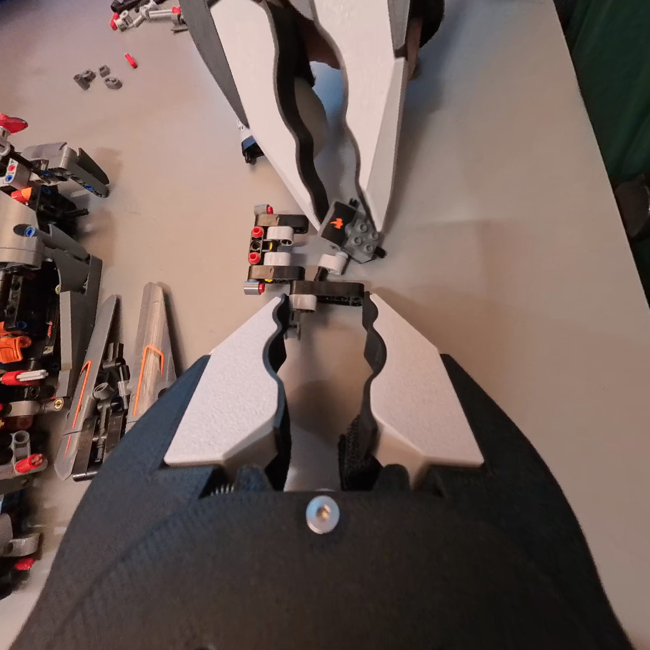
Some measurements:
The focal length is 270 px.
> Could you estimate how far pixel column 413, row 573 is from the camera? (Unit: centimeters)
approximately 4.2 centimeters
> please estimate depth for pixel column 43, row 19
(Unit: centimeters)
approximately 28.3 centimeters
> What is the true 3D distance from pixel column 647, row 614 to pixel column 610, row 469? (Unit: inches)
approximately 2.0 inches
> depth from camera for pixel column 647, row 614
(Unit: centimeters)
approximately 10.5 centimeters
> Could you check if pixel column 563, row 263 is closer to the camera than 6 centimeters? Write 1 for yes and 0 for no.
0
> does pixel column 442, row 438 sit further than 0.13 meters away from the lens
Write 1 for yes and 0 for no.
0
